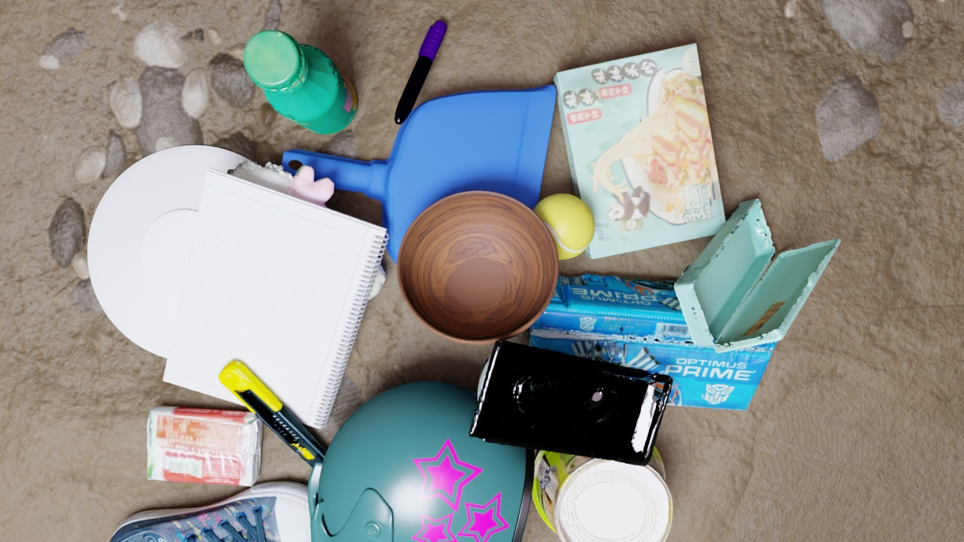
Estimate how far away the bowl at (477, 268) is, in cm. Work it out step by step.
Edge pixels: (396, 268), (558, 268)
Real size ≈ 15.4 cm
Apparent size = 558 − 396 = 162 px
Focal length ≈ 690 px
Depth = focal length × real size ÷ apparent size = 690 × 15.4 ÷ 162 = 65.6 cm
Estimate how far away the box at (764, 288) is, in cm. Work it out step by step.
Edge pixels: (766, 221), (692, 342)
Real size ≈ 13.3 cm
Apparent size = √((766 − 692)² + (342 − 221)²) = 142 px
Depth = focal length × real size ÷ apparent size = 690 × 13.3 ÷ 142 = 64.6 cm
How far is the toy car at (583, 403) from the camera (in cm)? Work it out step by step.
Edge pixels: (478, 384), (660, 424)
Real size ≈ 17.6 cm
Apparent size = √((660 − 478)² + (424 − 384)²) = 186 px
Depth = focal length × real size ÷ apparent size = 690 × 17.6 ÷ 186 = 65.3 cm
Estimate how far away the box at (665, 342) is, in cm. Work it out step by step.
Edge pixels: (554, 295), (760, 382)
Real size ≈ 23.3 cm
Apparent size = √((760 − 554)² + (382 − 295)²) = 224 px
Depth = focal length × real size ÷ apparent size = 690 × 23.3 ÷ 224 = 71.8 cm
